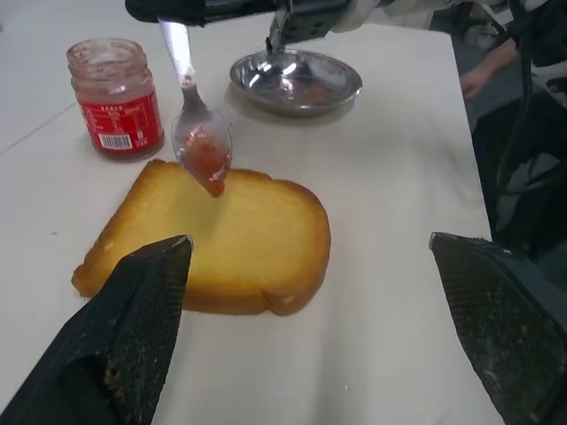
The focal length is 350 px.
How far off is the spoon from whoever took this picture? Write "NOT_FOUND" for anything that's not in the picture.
6.4 inches.

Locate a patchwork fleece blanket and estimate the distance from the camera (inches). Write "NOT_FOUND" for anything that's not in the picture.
NOT_FOUND

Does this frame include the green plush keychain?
No.

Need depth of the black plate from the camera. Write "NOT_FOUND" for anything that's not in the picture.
NOT_FOUND

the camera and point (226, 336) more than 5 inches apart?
Yes.

